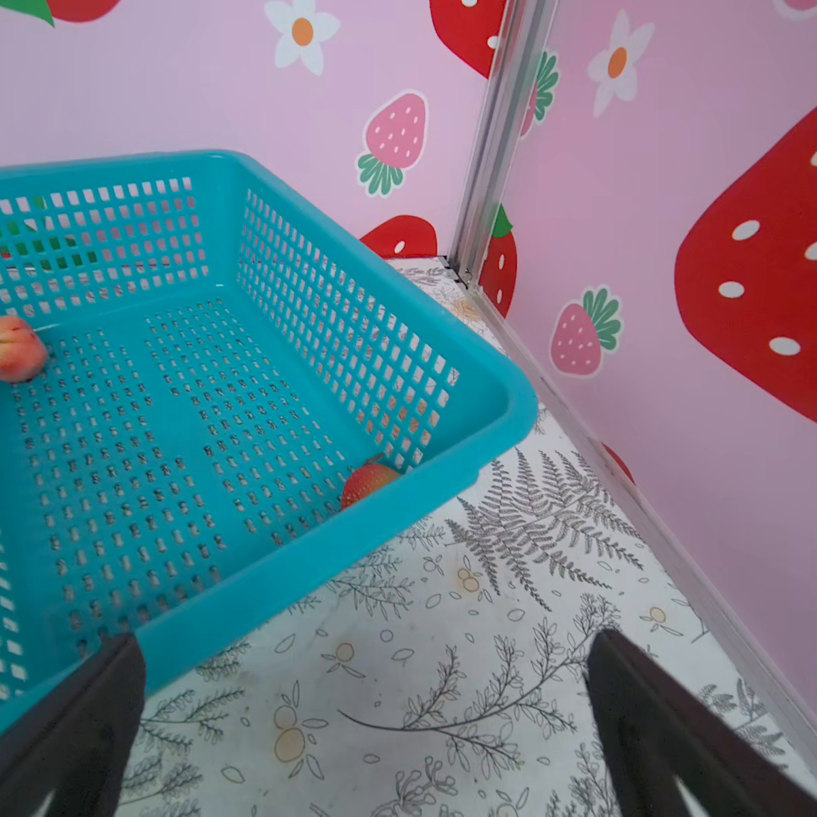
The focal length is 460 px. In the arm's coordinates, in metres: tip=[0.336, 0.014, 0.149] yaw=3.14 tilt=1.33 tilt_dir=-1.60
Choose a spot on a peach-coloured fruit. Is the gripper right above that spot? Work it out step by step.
Peach-coloured fruit: at (8, 348)
Going straight down, the gripper lands at: (328, 807)
Error right in the picture ≈ -0.220 m
Error up in the picture ≈ 0.208 m
Picture right, in the arm's axes = (cos(yaw), sin(yaw)) = (cos(3.14), sin(3.14)) = (-1.000, 0.002)
Picture up, in the arm's axes = (-sin(yaw), cos(yaw)) = (-0.002, -1.000)
Move = error right × picture right + error up × picture up = -0.220 × (-1.000, 0.002) + 0.208 × (-0.002, -1.000) = (0.220, -0.208) m
Goal = tip + move = (0.336, 0.014) + (0.220, -0.208) = (0.556, -0.194) m
Distance to move = √(0.220² + (-0.208)²) = 0.303 m
Lined up (within 0.02 m)? 0.303 ≥ 0.02, so no
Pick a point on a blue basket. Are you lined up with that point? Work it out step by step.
Blue basket: at (342, 318)
Going straight down, the gripper lands at: (328, 807)
Error right in the picture ≈ -0.007 m (as if seen from straight overhead; perspective puts the point's pixel right of the landing spot)
Error up in the picture ≈ 0.226 m
Picture right, in the arm's axes = (cos(yaw), sin(yaw)) = (cos(3.14), sin(3.14)) = (-1.000, 0.002)
Picture up, in the arm's axes = (-sin(yaw), cos(yaw)) = (-0.002, -1.000)
Move = error right × picture right + error up × picture up = -0.007 × (-1.000, 0.002) + 0.226 × (-0.002, -1.000) = (0.007, -0.226) m
Goal = tip + move = (0.336, 0.014) + (0.007, -0.226) = (0.343, -0.212) m
Distance to move = √(0.007² + (-0.226)²) = 0.226 m
Lined up (within 0.02 m)? 0.226 ≥ 0.02, so no
